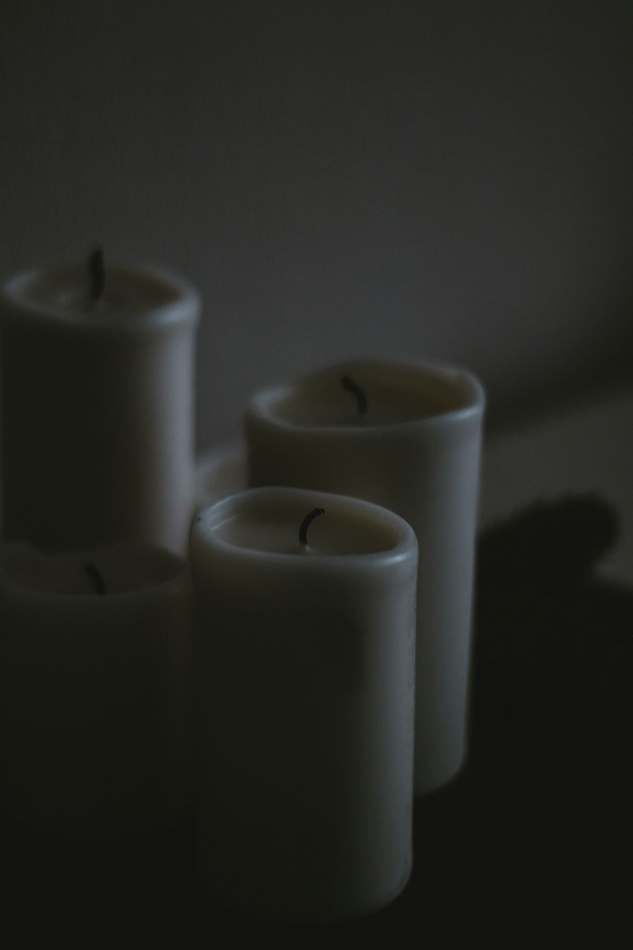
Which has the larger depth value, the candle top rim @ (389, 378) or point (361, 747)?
candle top rim @ (389, 378)

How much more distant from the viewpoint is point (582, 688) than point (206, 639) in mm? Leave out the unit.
104

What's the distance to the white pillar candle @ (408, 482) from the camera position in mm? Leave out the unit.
475

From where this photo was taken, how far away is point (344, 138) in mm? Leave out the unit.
674

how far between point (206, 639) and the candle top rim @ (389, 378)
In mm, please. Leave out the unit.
121

